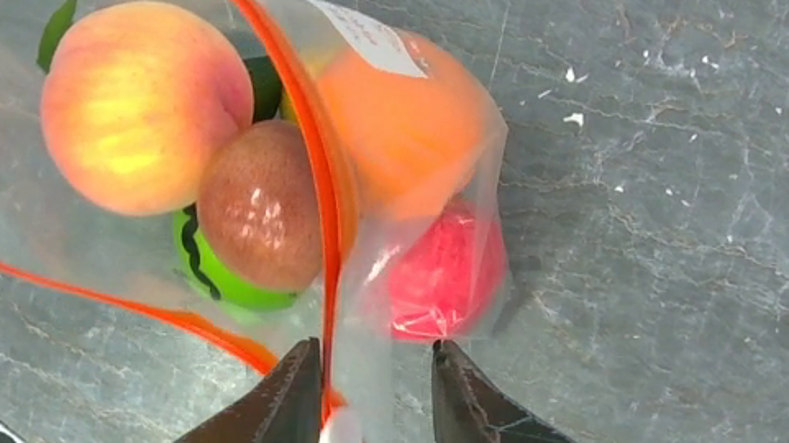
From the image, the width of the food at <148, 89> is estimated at 0.064 m.
